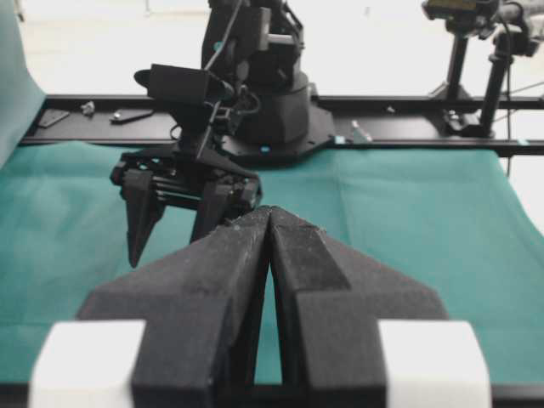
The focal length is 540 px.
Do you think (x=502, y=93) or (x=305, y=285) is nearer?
(x=305, y=285)

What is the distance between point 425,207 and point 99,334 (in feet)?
1.981

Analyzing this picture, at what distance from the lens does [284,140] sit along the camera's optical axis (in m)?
0.721

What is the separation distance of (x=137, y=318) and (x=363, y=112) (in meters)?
0.827

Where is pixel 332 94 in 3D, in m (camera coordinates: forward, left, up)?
(0.872, -0.114, 0.171)

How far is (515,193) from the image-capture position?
0.645 meters

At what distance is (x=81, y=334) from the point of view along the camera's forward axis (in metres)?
0.052

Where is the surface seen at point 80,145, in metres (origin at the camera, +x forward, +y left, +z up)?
(0.726, 0.244, 0.074)

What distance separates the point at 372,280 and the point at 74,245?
1.784 ft

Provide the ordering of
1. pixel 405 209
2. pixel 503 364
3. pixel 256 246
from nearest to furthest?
pixel 256 246, pixel 503 364, pixel 405 209

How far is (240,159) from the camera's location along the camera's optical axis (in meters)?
0.699

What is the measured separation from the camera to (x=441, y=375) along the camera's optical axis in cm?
4.7

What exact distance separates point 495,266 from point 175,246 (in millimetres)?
324

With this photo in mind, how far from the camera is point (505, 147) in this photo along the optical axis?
751 millimetres

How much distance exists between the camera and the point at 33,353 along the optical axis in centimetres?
44.6

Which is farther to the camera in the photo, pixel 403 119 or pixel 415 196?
pixel 403 119

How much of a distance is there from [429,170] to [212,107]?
0.354m

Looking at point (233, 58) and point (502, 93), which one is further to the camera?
point (502, 93)

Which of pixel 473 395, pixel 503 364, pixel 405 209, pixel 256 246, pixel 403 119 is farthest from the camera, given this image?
pixel 403 119

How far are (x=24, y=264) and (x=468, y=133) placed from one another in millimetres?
612

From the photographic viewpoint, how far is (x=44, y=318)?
478 mm

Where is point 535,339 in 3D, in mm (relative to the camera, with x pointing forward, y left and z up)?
(462, -234, -119)

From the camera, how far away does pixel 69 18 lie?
3.444m
